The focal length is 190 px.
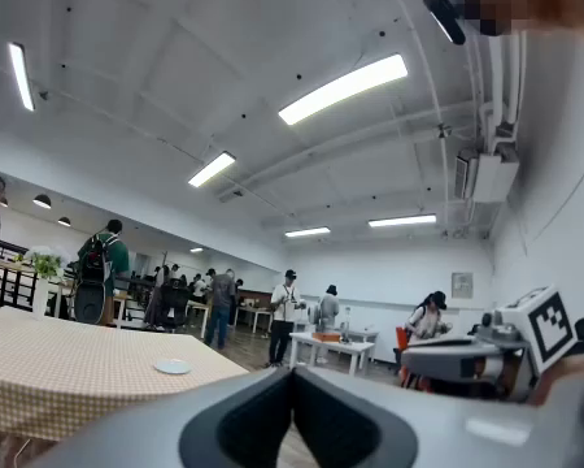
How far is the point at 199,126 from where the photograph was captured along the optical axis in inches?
118.12

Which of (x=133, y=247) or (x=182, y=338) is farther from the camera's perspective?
(x=133, y=247)

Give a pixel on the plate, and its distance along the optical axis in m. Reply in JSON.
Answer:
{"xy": [173, 365], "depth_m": 0.598}

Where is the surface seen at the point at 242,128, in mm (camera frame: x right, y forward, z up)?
(-778, 2987, 1718)

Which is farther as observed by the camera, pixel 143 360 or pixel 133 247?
pixel 133 247

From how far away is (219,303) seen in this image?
10.985 feet

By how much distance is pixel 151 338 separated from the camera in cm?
87.0

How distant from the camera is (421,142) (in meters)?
2.511

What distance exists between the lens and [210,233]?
4.597 metres

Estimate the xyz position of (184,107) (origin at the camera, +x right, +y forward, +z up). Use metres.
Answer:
(-1.620, 2.644, 2.037)

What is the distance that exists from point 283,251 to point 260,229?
1.150 meters

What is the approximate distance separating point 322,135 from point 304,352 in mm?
4267

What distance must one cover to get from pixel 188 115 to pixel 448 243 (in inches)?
218.66

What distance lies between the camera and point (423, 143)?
2517 mm

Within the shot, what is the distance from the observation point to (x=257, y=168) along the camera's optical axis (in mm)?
3799

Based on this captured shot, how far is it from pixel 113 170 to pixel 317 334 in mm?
4592

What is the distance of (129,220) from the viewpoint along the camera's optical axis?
3.313m

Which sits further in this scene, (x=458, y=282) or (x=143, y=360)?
(x=458, y=282)
